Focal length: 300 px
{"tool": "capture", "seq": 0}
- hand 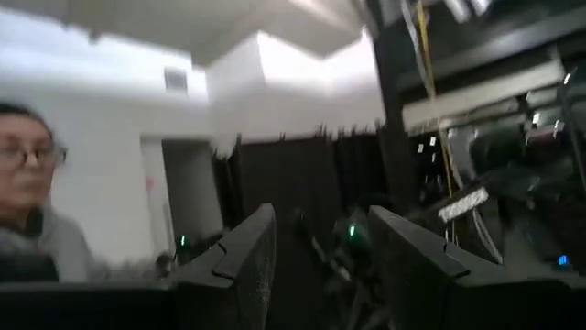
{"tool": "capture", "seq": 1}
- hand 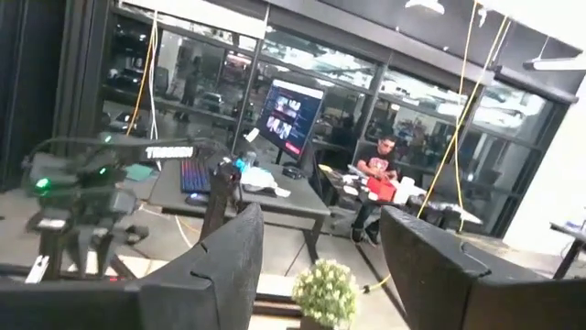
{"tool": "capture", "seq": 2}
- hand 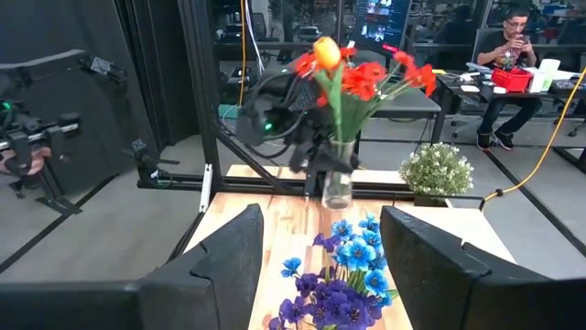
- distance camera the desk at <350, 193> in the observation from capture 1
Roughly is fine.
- 8 feet
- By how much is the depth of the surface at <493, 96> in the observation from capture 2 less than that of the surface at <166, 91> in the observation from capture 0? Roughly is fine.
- 5 feet
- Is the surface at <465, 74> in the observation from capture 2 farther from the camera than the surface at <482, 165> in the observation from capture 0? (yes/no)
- no
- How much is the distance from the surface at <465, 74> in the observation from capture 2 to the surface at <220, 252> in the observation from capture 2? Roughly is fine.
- 9 feet
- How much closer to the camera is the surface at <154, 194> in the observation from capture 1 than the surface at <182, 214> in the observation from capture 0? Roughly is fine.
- 8 feet
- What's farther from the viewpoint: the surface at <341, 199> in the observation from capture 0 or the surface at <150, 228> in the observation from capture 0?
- the surface at <150, 228> in the observation from capture 0
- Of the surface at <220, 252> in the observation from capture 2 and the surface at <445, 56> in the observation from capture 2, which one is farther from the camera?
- the surface at <445, 56> in the observation from capture 2
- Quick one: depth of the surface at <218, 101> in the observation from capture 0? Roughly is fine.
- 12 feet
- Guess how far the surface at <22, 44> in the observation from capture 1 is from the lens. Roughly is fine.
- 7 feet
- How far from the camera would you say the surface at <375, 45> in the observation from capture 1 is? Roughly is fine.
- 12 feet
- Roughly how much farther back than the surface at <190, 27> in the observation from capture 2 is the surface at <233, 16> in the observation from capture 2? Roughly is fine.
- 9 feet
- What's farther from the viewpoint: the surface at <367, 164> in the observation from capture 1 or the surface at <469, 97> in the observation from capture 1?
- the surface at <469, 97> in the observation from capture 1
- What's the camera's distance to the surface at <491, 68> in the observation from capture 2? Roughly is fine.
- 9 feet
